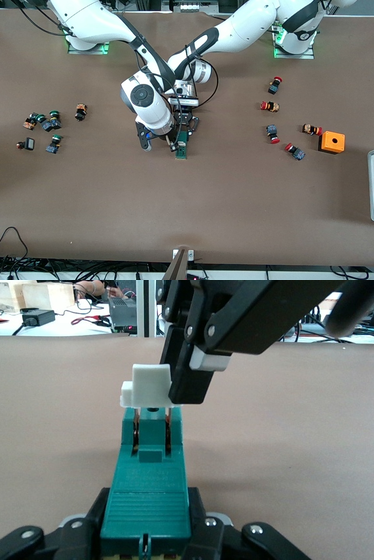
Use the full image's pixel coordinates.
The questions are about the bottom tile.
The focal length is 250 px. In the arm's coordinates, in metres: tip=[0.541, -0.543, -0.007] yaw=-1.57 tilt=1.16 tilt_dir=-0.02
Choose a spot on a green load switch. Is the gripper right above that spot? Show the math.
Green load switch: at (147, 498)
Where the gripper would land: (150, 501)
Error right in the picture ~ -0.001 m
Error up in the picture ~ -0.024 m
Picture right, in the arm's axes = (cos(yaw), sin(yaw)) = (cos(-1.57), sin(-1.57)) = (0.001, -1.000)
Picture up, in the arm's axes = (-sin(yaw), cos(yaw)) = (1.000, 0.001)
Move = error right * picture right + error up * picture up = -0.001 * (0.001, -1.000) + (-0.024) * (1.000, 0.001) = (-0.024, 0.001) m
Target = tip + move = (0.541, -0.543) + (-0.024, 0.001) = (0.517, -0.542) m
Length of the move = sqrt((-0.024)**2 + 0.001**2) = 0.024 m
Lined up (within 0.02 m)? 0.024 >= 0.02, so no
